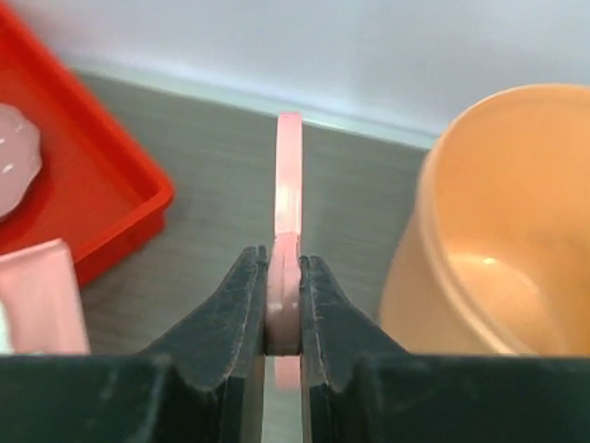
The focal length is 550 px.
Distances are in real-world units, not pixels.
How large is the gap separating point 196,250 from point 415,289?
273mm

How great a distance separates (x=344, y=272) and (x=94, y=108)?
0.32 metres

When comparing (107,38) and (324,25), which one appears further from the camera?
(107,38)

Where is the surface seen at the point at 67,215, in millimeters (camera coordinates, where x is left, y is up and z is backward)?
(249, 7, -600)

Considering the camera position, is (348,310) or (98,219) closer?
(348,310)

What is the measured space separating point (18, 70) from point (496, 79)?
1.940 feet

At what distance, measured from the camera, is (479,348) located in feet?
1.09

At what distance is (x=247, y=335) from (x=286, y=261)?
40mm

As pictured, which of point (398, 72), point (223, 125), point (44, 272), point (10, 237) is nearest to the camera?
point (44, 272)

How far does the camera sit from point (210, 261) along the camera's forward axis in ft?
1.93

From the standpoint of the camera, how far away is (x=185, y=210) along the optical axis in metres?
0.61

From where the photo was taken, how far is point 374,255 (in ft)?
1.98

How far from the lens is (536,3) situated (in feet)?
1.71

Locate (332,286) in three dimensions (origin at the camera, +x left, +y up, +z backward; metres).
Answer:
(-0.008, -0.013, -0.114)

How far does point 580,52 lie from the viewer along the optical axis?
557 mm

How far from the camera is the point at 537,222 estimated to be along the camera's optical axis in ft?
1.77

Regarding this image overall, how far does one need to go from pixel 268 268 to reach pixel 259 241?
47.8cm

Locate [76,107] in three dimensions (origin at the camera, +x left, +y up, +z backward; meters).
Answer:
(0.249, 0.130, -0.616)

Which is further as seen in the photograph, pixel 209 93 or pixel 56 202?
pixel 209 93

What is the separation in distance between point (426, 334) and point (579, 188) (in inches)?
8.49

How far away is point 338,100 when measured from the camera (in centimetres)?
69.9

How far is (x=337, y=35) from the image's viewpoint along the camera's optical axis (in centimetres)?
61.4

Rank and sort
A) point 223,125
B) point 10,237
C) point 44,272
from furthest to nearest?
point 223,125, point 10,237, point 44,272
